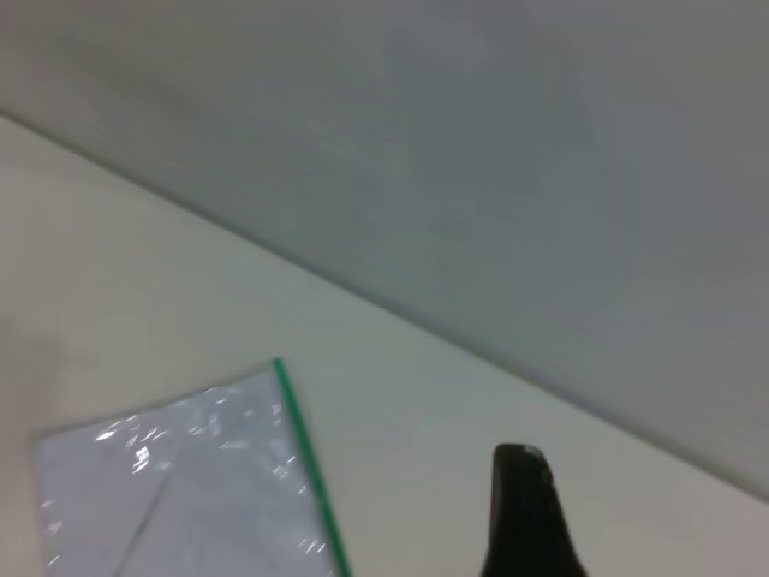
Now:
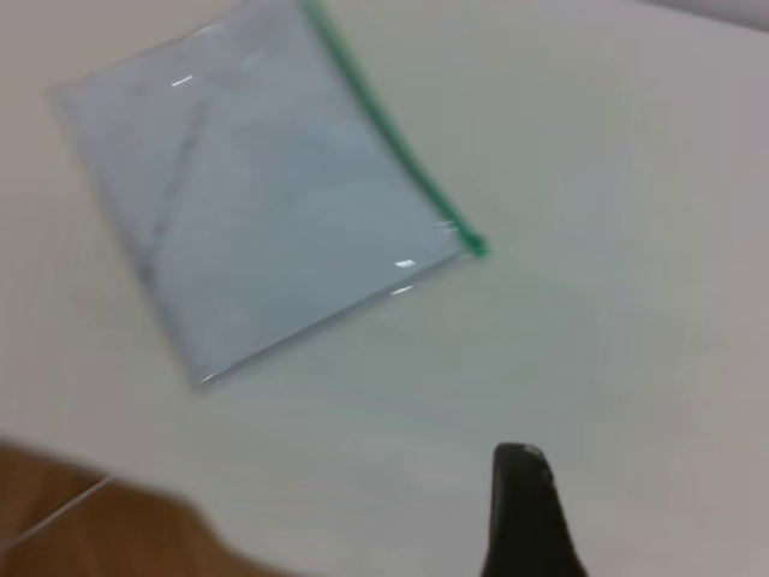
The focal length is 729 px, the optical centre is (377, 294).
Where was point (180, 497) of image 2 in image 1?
out of view
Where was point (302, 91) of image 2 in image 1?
[257, 490]
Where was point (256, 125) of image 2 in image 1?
[202, 525]
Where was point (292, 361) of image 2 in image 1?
out of view
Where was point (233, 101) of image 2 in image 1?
[189, 491]
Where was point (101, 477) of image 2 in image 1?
out of view
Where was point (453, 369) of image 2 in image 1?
out of view
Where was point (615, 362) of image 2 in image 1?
out of view
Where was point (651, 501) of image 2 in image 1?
out of view
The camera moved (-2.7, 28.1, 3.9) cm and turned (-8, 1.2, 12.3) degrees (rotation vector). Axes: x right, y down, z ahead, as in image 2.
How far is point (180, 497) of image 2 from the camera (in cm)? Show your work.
Same point in image 1: out of view, so can't triangulate
Depth: about 45.7 cm
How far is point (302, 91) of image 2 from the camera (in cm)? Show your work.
Same point in image 1: (257, 490)
Lens distortion: small
Without the rotation = (257, 490) rotated by (8, -1.2, -12.3) degrees = (278, 407)
Disparity in y = 407 - 91 = 316 px
Pixels from centre = 407 - 294 = 113 px
Depth = (focal length * move down - pixels from centre * move ahead) / disparity = (729 * 28.1 - 113 * 3.9) / 316 = (20484.9 - 440.7) / 316 = 20044.2 / 316 = 63.4 cm
